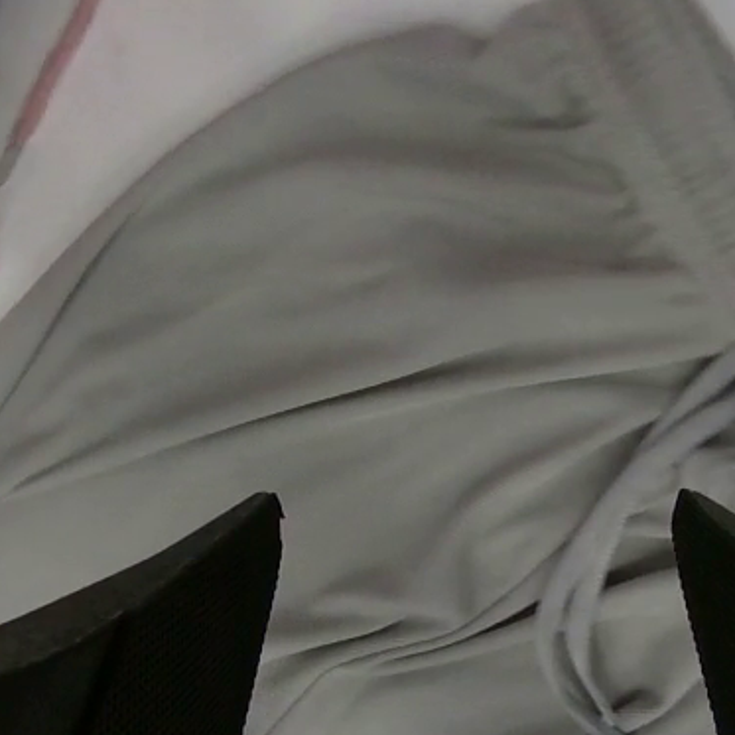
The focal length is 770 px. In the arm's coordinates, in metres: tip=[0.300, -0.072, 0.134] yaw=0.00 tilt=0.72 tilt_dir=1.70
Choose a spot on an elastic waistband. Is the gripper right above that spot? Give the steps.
Elastic waistband: at (730, 190)
Going straight down, the gripper lands at: (515, 414)
Error right in the image ≈ 0.069 m
Error up in the image ≈ 0.073 m
Image right, in the arm's axes = (cos(yaw), sin(yaw)) = (cos(0.00), sin(0.00)) = (1.000, 0.000)
Image up, in the arm's axes = (-sin(yaw), cos(yaw)) = (0.000, 1.000)
Move = error right × image right + error up × image up = 0.069 × (1.000, 0.000) + 0.073 × (0.000, 1.000) = (0.069, 0.073) m
New position = tip + move = (0.300, -0.072) + (0.069, 0.073) = (0.369, 0.001) m
Length of the move = √(0.069² + 0.073²) = 0.100 m
Lined up (within 0.02 m)? 0.100 ≥ 0.02, so no
